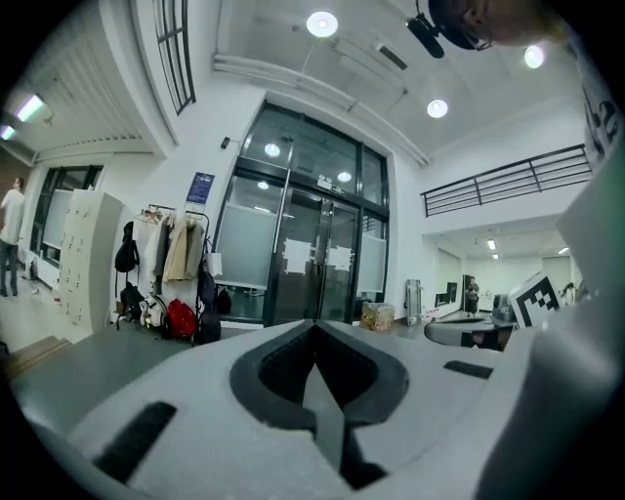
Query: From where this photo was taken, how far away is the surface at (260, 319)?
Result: 2.24 metres
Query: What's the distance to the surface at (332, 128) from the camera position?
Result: 3.22 metres
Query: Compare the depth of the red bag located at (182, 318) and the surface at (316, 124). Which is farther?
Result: the surface at (316, 124)
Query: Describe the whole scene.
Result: A gripper with dark pads is in the foreground of a bright, high-ceilinged room with tall dark-framed glass doors. On the left, coats and bags hang on a rack beside pale lockers, and a person in a white top stands at the edge. On the right are a railing above, a black-and-white marker, and another person in the background, while someone in a cap leans in at the top.
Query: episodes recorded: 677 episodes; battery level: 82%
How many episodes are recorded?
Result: 677 episodes have been recorded.
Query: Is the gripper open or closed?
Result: The gripper's fingers look closed, with their tips meeting.
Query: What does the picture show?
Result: A fisheye view from a gripper shows an indoor room with tall glass doors, a clothes rack and a few people.
